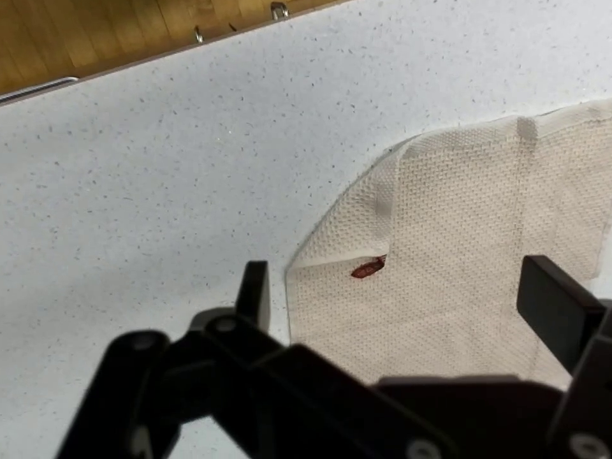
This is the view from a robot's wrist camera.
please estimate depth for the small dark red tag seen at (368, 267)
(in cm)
I'd say 43.3 cm.
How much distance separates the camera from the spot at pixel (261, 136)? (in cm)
Estimated at 36.4 cm.
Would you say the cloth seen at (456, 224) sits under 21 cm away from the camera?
No
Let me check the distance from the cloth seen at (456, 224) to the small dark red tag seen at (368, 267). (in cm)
Roughly 9.2 cm in a straight line.
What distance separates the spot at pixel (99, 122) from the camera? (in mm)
Somewhere near 336 mm.
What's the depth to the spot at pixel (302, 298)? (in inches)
It's roughly 17.2 in from the lens.
